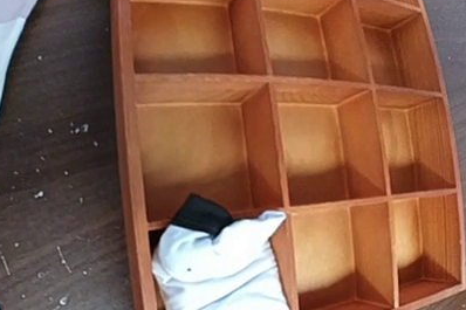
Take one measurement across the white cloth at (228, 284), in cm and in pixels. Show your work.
True size ≈ 7.1 cm
Endpoints: (162, 294), (278, 277)
Size in pixels = √((278 − 162)² + (294 − 277)²) = 117 px
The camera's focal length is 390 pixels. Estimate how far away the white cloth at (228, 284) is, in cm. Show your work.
Depth = focal length × true size ÷ size in pixels = 390 × 7.1 ÷ 117 = 23.7 cm
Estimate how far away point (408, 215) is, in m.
0.324
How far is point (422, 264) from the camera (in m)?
0.326
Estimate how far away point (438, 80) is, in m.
0.295
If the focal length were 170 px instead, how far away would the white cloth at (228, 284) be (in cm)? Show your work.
Depth = focal length × true size ÷ size in pixels = 170 × 7.1 ÷ 117 = 10.3 cm
